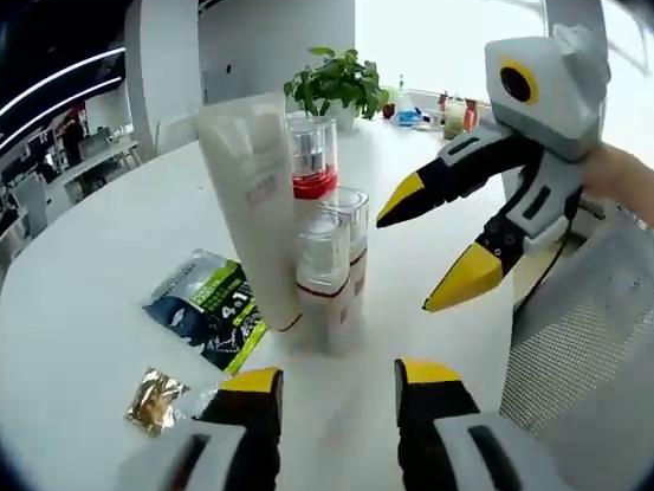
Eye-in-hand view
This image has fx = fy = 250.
Question: Could you work out the distance between the spot at (509, 207) and the spot at (379, 324) (inches)? No need to be exact.
Answer: Approx. 6 in.

Question: Where along the depth axis is the spot at (311, 98), counting from the camera (inches)? No need to be exact.
Answer: Approx. 31 in.

Question: Depth of the spot at (471, 291) from the viewer (inches)? No need to be exact.
Answer: Approx. 5 in.

